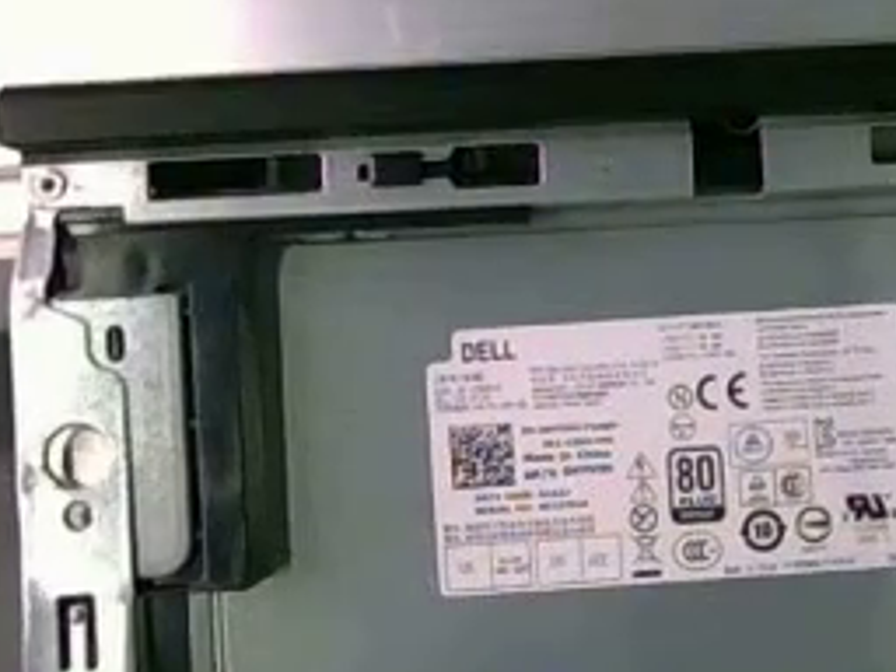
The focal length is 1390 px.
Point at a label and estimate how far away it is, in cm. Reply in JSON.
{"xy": [659, 446], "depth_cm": 22.3}
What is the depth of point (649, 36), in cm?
38.4
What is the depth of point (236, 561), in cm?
21.3
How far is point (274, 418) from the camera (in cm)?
22.0
